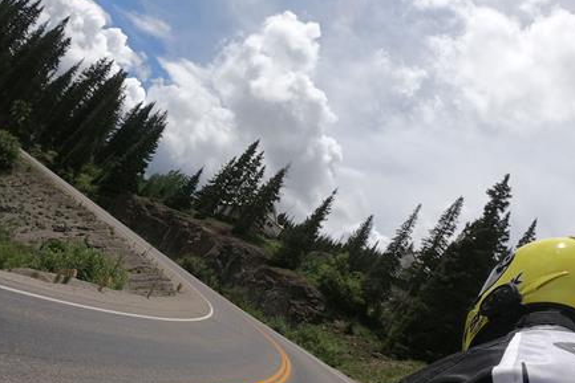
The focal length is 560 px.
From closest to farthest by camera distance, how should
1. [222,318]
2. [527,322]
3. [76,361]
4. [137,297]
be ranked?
[527,322] < [76,361] < [137,297] < [222,318]

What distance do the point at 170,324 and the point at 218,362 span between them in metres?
2.35

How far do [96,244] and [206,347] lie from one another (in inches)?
748

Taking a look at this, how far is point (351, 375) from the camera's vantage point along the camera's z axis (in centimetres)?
3341

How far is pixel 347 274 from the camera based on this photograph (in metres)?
68.1

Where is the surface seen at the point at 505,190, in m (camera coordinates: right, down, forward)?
(16.85, 0.02, 43.87)

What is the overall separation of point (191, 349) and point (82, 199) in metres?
30.8

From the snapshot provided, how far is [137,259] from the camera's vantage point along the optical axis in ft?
95.6

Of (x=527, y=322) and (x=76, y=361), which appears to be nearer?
(x=527, y=322)

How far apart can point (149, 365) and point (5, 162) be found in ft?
120

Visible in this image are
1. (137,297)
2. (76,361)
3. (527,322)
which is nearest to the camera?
(527,322)

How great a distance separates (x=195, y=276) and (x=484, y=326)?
4785cm

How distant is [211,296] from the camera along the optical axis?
34478 mm

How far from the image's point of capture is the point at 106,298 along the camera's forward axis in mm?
13932

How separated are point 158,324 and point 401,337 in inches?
1271

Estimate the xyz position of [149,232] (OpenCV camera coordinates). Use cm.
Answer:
(-1901, 580, 7634)

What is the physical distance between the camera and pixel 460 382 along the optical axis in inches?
59.2

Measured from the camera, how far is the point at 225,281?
2675 inches

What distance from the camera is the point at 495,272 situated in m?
2.55

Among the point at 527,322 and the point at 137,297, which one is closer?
the point at 527,322

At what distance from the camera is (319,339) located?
42.9 m

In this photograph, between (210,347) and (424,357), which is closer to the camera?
(210,347)

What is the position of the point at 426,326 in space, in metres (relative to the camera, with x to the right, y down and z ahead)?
(10.42, 10.20, 41.19)
